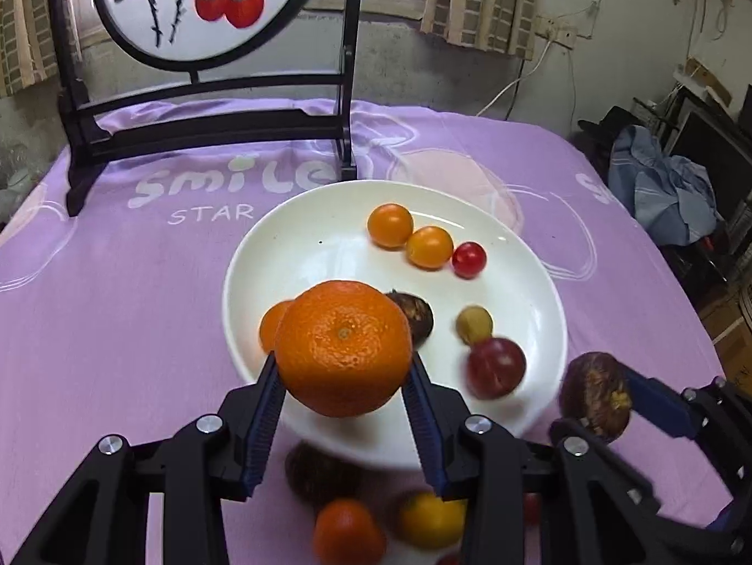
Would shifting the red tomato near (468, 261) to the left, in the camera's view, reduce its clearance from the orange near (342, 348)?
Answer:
yes
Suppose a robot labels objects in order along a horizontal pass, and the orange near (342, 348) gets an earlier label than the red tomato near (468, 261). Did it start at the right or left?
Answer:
left
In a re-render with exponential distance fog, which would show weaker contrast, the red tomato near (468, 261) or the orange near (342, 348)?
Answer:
the red tomato
